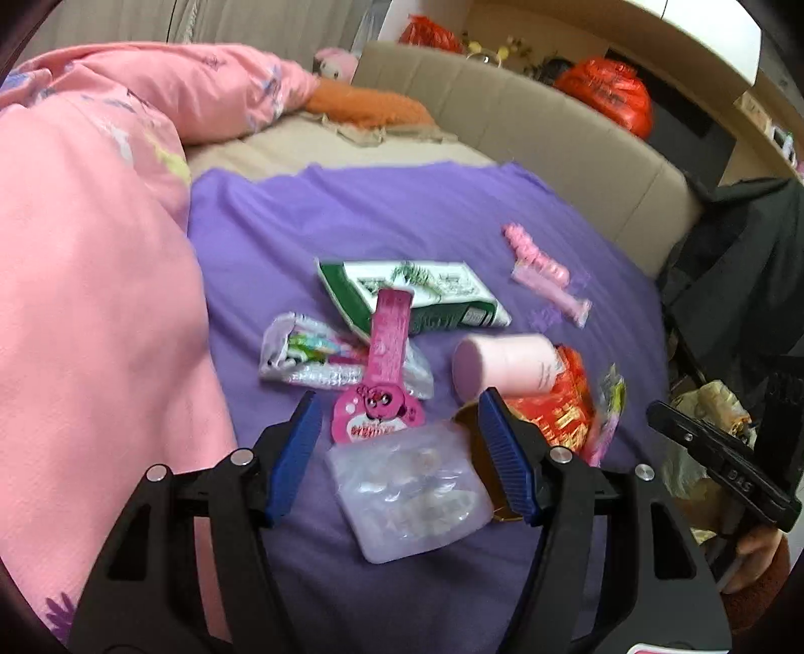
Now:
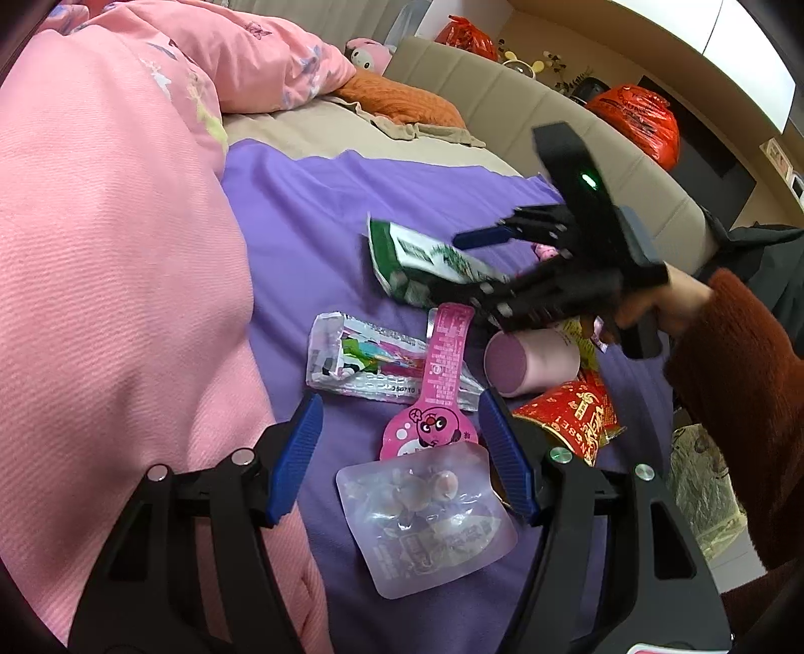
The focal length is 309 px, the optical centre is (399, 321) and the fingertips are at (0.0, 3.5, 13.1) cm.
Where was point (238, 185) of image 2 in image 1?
[204, 213]
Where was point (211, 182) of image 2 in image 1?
[165, 222]
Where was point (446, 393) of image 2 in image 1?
[391, 371]
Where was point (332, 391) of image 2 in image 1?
[281, 381]
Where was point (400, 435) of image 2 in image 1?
[349, 410]
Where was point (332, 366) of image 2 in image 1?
[275, 358]
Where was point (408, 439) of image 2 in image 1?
[356, 413]
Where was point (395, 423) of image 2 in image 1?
[344, 399]
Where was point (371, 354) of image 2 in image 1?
[317, 347]
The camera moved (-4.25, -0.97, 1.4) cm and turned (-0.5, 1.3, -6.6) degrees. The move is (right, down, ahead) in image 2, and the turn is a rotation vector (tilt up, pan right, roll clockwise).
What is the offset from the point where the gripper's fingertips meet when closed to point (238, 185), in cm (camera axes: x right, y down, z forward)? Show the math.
In image 1: (204, 213)
Lens distortion: too large to triangulate
Estimated depth ≈ 24.5 cm
Right of the camera ≈ -15.3 cm
Down from the camera ≈ -12.9 cm
From the fingertips = (right, down, depth) − fingertips = (-15.3, -12.9, 24.5) − (0.0, 3.5, 13.1) = (-15.3, -16.4, 11.4) cm
Would the fingertips close on that exact spot? no
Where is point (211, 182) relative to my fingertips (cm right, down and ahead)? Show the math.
In image 1: (165, 222)
Lens distortion: too large to triangulate
Estimated depth ≈ 12.4 cm
Right of the camera ≈ -9.5 cm
Down from the camera ≈ -7.1 cm
From the fingertips = (right, down, depth) − fingertips = (-9.5, -7.1, 12.4) − (0.0, 3.5, 13.1) = (-9.5, -10.6, -0.7) cm
Would the fingertips close on that exact spot? no
